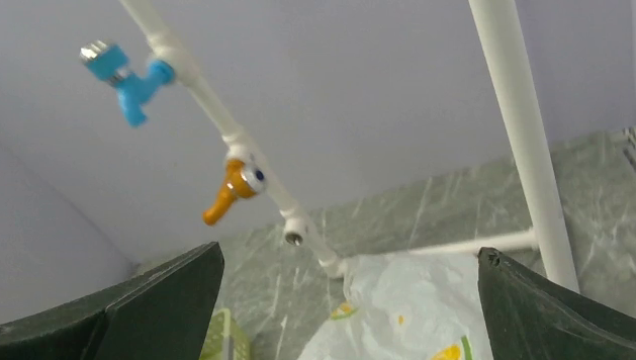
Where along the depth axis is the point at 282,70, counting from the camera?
Close to 787 mm.
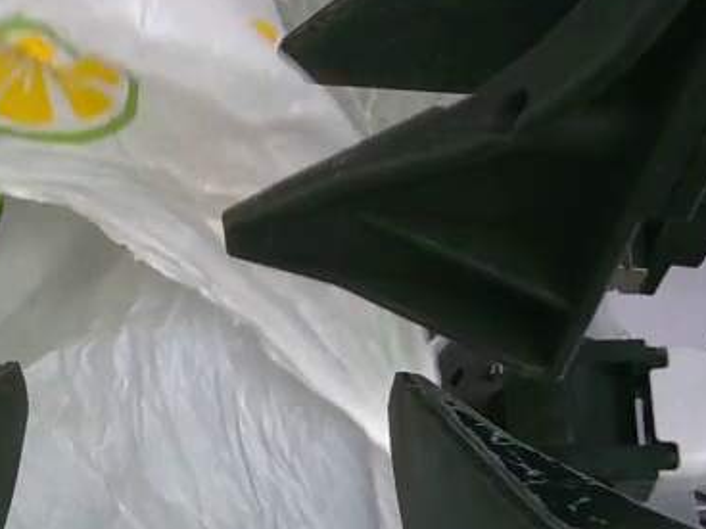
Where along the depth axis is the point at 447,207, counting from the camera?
Close to 169 mm.
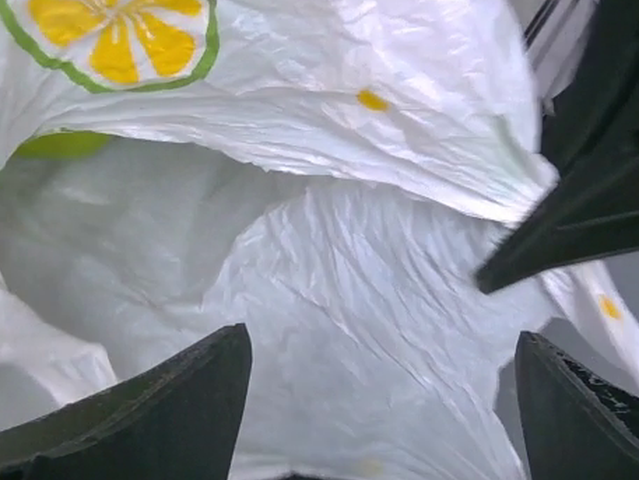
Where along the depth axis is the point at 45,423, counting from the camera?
Close to 92 mm.
